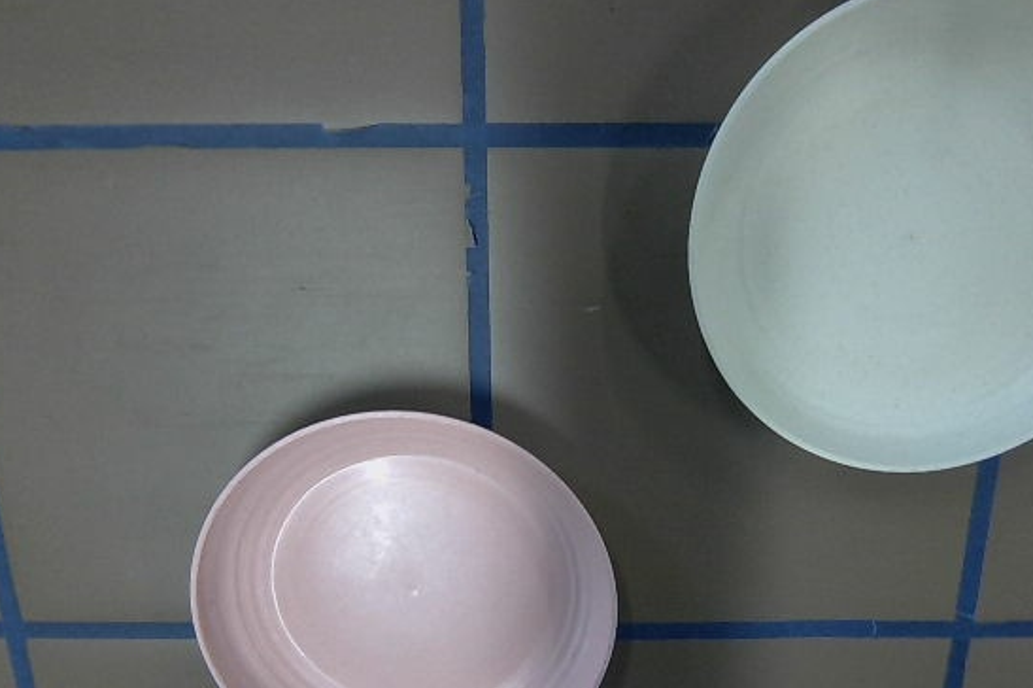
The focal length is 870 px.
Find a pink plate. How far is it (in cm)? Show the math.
Position in the image: (399, 575)
Endpoints: (208, 520), (601, 675)
Size in pixels = √((601 − 208)² + (675 − 520)²) = 422 px
Actual size ≈ 20.7 cm
Distance = focal length × actual size / size in pixels = 870 × 20.7 / 422 = 42.7 cm
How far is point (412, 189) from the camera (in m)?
0.382
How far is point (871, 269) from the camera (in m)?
0.384
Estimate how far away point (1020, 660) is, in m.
0.456
